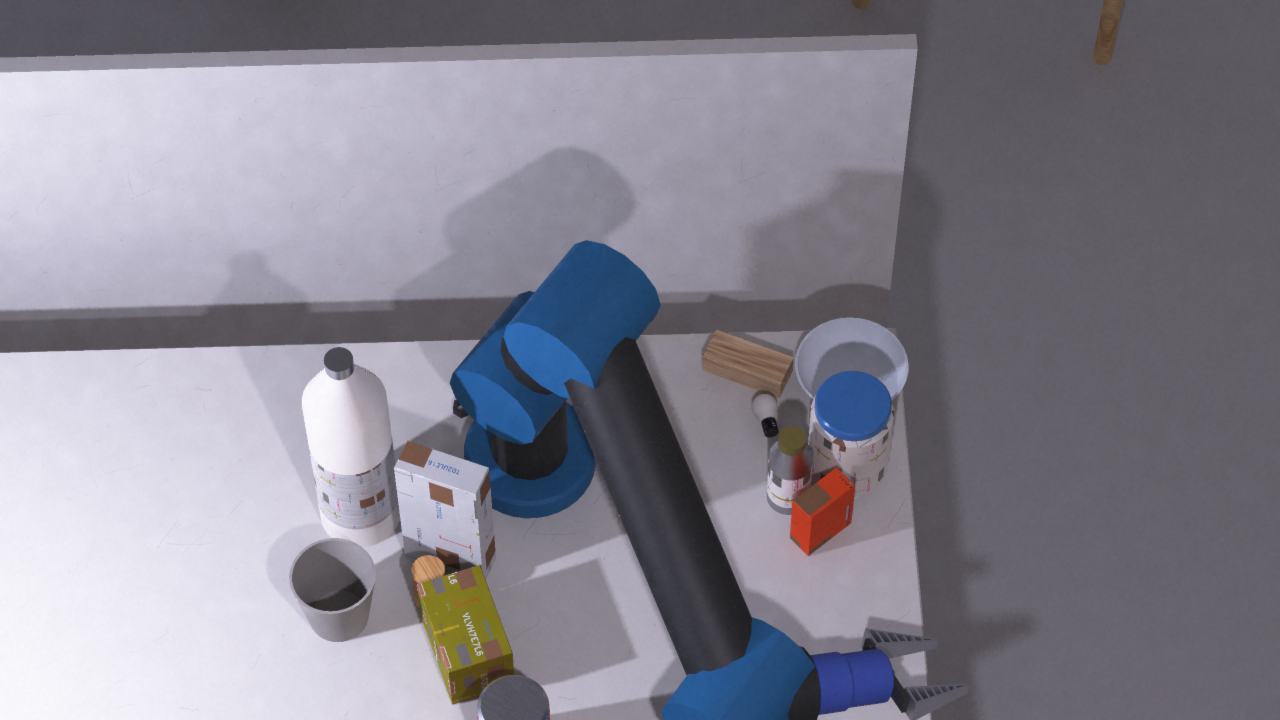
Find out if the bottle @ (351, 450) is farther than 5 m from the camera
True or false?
False
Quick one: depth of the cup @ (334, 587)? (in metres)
3.53
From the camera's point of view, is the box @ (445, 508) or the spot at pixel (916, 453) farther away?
spot at pixel (916, 453)
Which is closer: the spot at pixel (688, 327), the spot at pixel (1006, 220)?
spot at pixel (688, 327)
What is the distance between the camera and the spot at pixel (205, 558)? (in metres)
3.56
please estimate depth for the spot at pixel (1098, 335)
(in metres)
4.72
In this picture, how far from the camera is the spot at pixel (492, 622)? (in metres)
3.44
